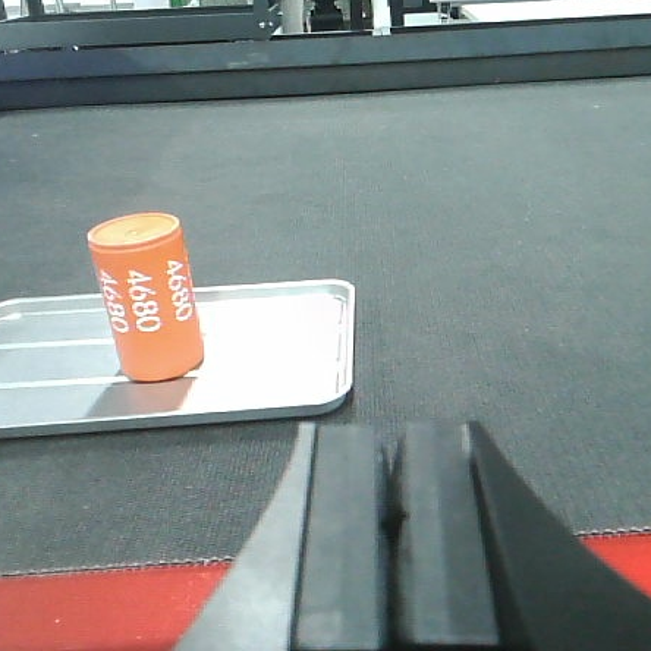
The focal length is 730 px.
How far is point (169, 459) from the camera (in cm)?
33.8
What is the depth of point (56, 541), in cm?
29.4
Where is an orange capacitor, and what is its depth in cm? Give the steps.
Location: (145, 298)
Endpoints: (130, 214), (167, 380)
Apparent size = sqrt((167 - 130)^2 + (380 - 214)^2) = 170 px
Actual size: about 9.2 cm
Depth = focal length * actual size / apparent size = 730 * 9.2 / 170 = 39.5 cm
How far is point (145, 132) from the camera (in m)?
0.920
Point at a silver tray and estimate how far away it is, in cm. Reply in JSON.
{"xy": [282, 359], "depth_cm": 41.0}
